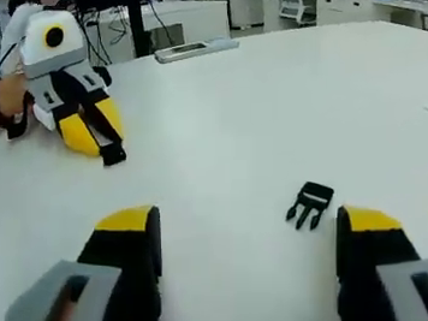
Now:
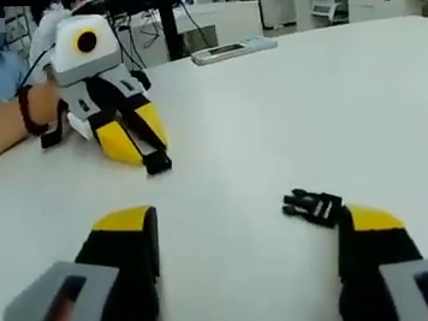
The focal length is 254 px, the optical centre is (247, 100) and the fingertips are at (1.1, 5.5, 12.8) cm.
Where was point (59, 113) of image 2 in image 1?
[25, 105]
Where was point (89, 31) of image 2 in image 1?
[57, 27]
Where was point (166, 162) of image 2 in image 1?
[121, 154]
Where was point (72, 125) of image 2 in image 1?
[37, 117]
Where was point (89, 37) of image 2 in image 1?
[57, 33]
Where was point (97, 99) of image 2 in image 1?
[61, 92]
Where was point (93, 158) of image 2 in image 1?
[55, 149]
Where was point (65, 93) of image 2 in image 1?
[31, 85]
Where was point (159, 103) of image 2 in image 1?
[118, 99]
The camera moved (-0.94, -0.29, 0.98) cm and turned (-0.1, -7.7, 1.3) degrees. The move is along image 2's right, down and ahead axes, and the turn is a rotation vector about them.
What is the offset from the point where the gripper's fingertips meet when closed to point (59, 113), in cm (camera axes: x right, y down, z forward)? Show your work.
In image 1: (25, 105)
Lens distortion: too large to triangulate
Depth ≈ 24.3 cm
Right of the camera ≈ -22.6 cm
Down from the camera ≈ 1.6 cm
Offset = (right, down, depth) − fingertips = (-22.6, 1.6, 24.3) − (1.1, 5.5, 12.8) = (-23.7, -3.9, 11.5) cm
Between the fingers? no
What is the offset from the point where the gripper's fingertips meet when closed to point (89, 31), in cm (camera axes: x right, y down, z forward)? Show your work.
In image 1: (57, 27)
Lens distortion: too large to triangulate
Depth ≈ 21.7 cm
Right of the camera ≈ -16.3 cm
Down from the camera ≈ -7.1 cm
Offset = (right, down, depth) − fingertips = (-16.3, -7.1, 21.7) − (1.1, 5.5, 12.8) = (-17.4, -12.6, 8.9) cm
Between the fingers? no
